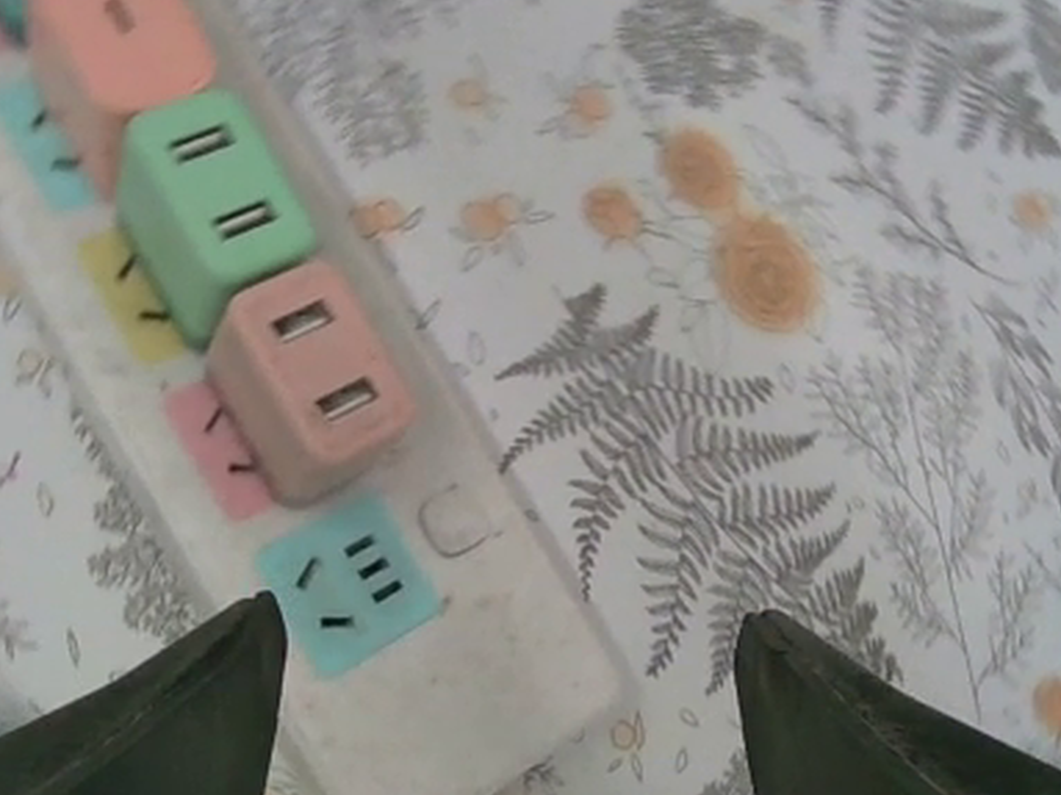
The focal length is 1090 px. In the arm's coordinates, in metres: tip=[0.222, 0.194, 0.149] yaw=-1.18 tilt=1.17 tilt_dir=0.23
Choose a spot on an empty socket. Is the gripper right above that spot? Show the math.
Empty socket: pixel (350, 583)
Where the gripper would land: (340, 694)
Error right in the picture ~ 0.001 m
Error up in the picture ~ 0.026 m
Picture right, in the arm's axes = (cos(yaw), sin(yaw)) = (cos(-1.18), sin(-1.18)) = (0.381, -0.925)
Picture up, in the arm's axes = (-sin(yaw), cos(yaw)) = (0.925, 0.381)
Move = error right * picture right + error up * picture up = 0.001 * (0.381, -0.925) + 0.026 * (0.925, 0.381) = (0.024, 0.009) m
Goal = tip + move = (0.222, 0.194) + (0.024, 0.009) = (0.246, 0.203) m
Length of the move = sqrt(0.024**2 + 0.009**2) = 0.026 m
Lined up (within 0.02 m)? 0.026 >= 0.02, so no
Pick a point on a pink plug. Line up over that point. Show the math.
Pink plug: pixel (317, 378)
Where the gripper would land: (340, 694)
Error right in the picture ~ -0.017 m
Error up in the picture ~ 0.058 m
Picture right, in the arm's axes = (cos(yaw), sin(yaw)) = (cos(-1.18), sin(-1.18)) = (0.381, -0.925)
Picture up, in the arm's axes = (-sin(yaw), cos(yaw)) = (0.925, 0.381)
Move = error right * picture right + error up * picture up = -0.017 * (0.381, -0.925) + 0.058 * (0.925, 0.381) = (0.047, 0.038) m
Goal = tip + move = (0.222, 0.194) + (0.047, 0.038) = (0.269, 0.232) m
Length of the move = sqrt(0.047**2 + 0.038**2) = 0.060 m
Lined up to begin with (within 0.02 m)? 0.060 >= 0.02, so no
